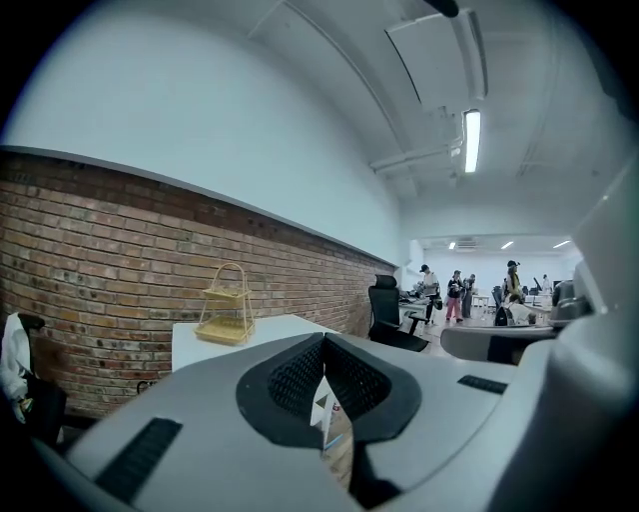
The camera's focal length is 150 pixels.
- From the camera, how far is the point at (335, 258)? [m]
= 1.572
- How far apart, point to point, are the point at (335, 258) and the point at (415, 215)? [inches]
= 102.0
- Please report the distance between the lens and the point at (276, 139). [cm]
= 85.7
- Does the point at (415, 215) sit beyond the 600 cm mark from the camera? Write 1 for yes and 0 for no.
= 0
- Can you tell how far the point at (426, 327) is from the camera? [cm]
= 293.1
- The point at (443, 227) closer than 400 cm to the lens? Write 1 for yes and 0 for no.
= 1
